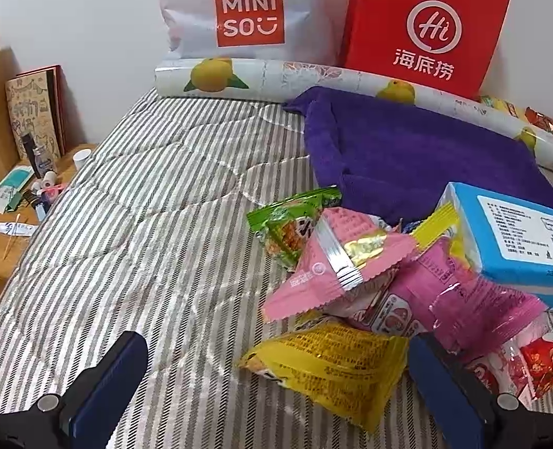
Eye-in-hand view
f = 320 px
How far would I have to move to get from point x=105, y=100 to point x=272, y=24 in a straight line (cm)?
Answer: 41.8 centimeters
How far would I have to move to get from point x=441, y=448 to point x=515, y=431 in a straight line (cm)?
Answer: 13.3 centimeters
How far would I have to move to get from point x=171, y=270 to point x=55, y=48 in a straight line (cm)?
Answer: 62.9 centimeters
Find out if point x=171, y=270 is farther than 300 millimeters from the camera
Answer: No
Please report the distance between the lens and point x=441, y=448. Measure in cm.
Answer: 13.9 centimeters
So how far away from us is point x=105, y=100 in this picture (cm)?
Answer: 57.5 centimeters
